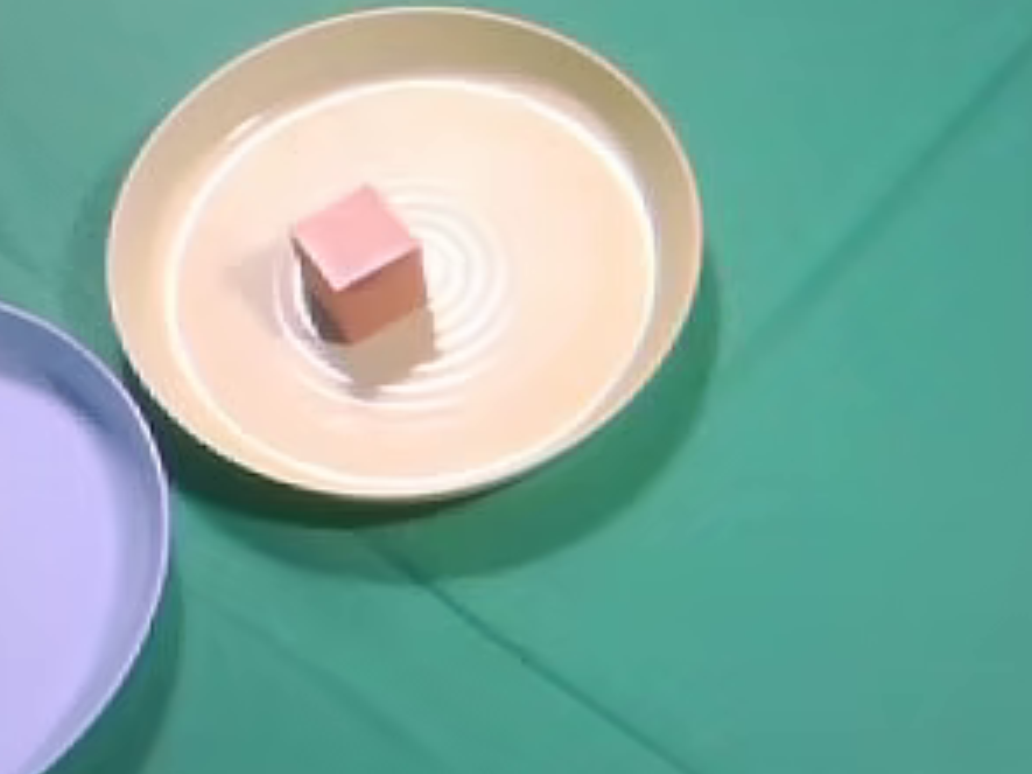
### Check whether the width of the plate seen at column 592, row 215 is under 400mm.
Yes

